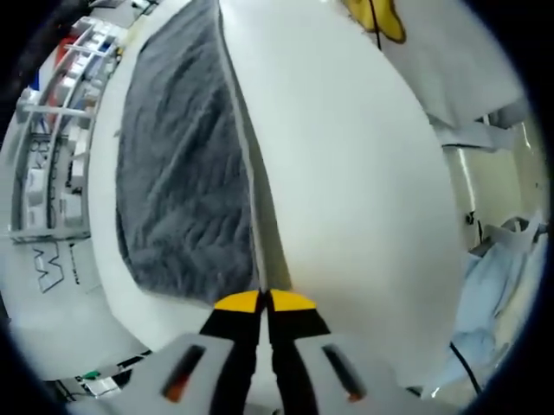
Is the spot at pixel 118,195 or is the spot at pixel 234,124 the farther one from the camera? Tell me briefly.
The spot at pixel 118,195 is deeper.

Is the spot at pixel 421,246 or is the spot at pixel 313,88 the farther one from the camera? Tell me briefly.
The spot at pixel 313,88 is deeper.

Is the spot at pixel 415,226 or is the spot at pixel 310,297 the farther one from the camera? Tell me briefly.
The spot at pixel 310,297 is deeper.

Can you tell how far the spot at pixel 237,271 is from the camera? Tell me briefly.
Its depth is about 14.8 centimeters.

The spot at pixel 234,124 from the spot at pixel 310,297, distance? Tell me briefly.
15.9 centimeters or so.

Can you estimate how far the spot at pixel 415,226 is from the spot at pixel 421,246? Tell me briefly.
About 1.6 centimeters, straight-line.

